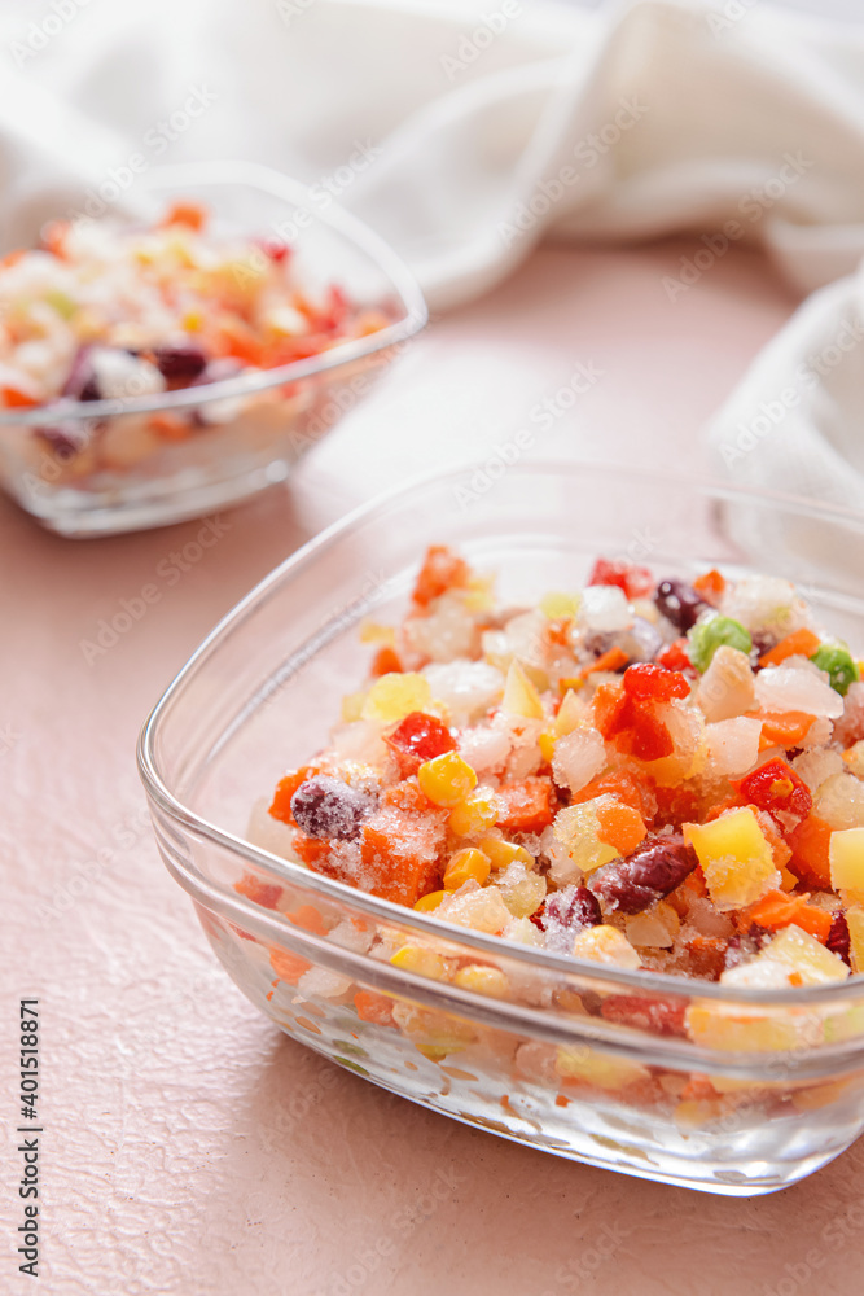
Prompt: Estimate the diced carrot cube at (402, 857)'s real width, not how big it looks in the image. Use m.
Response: 0.012 meters

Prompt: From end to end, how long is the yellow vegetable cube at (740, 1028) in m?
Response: 0.014 meters

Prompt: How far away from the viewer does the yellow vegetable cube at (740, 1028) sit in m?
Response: 0.237 meters

